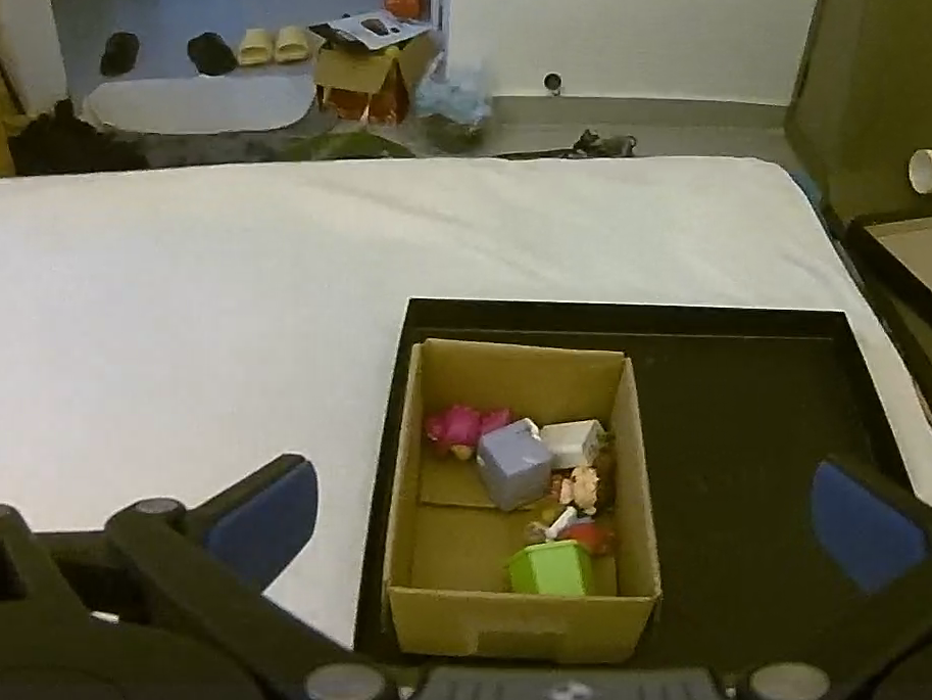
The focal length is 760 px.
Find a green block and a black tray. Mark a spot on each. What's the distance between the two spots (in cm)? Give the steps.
Green block: at (553, 567), depth ≈ 44.0 cm
Black tray: at (745, 397), depth ≈ 64.8 cm
Difference across the image ≈ 17.8 cm
Depth difference = 64.8 - 44.0 = 20.8 cm
Straight-line distance = √(difference across the image² + depth difference²) = √(17.8² + 20.8²) = 27.4 cm
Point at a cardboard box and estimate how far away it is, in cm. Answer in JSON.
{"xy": [451, 599], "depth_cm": 38.2}
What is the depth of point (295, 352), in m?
0.638
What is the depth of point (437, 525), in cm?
51.1
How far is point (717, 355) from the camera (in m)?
0.685
